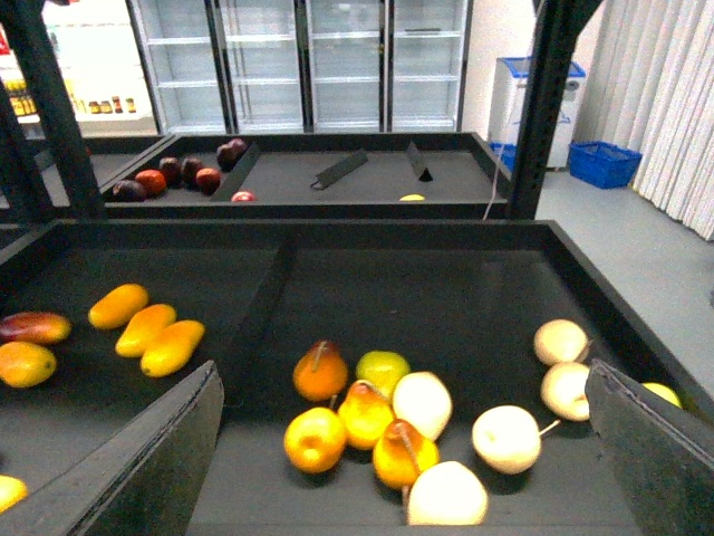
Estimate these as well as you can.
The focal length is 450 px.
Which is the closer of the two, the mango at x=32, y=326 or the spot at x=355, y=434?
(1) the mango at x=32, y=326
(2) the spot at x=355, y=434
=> (2)
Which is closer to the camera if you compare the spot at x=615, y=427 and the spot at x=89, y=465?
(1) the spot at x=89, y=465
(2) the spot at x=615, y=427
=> (1)
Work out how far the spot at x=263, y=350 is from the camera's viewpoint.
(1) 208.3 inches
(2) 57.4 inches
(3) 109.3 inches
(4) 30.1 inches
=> (4)
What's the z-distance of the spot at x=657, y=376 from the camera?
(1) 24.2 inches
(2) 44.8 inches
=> (1)
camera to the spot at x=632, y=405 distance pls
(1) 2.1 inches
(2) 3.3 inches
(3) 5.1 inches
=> (2)
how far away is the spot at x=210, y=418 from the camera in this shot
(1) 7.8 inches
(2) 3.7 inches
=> (2)
